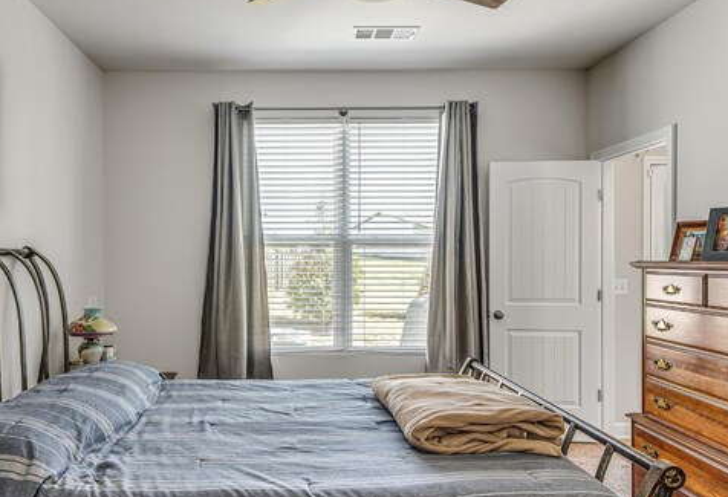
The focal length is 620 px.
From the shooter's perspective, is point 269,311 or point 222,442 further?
point 269,311

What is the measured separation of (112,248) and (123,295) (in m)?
0.36

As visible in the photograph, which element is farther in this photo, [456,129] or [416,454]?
[456,129]

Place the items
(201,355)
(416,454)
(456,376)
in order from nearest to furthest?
(416,454) < (456,376) < (201,355)

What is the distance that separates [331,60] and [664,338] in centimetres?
276

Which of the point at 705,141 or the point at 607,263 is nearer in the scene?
the point at 705,141

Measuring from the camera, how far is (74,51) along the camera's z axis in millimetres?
3915

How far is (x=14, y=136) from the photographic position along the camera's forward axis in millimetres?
3087

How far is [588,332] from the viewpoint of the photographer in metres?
4.45

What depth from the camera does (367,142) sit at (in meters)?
4.60

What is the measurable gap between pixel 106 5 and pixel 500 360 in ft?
11.1

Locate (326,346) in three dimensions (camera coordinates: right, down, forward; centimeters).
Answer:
(-28, 73, 453)

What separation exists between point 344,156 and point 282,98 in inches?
24.5

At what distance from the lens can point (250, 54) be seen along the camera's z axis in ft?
13.6

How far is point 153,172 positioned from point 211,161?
1.42 ft

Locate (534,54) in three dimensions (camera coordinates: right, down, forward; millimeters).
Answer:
(1155, -1316, 4302)

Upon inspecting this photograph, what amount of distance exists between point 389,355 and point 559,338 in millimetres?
1224

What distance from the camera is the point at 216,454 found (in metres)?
1.99

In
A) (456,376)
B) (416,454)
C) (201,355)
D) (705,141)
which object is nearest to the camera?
(416,454)

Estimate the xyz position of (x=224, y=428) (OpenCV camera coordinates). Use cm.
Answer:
(-54, 69, 230)

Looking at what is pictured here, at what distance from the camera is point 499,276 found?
4469 millimetres

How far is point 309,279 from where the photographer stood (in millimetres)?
4541

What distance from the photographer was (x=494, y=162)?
452 centimetres
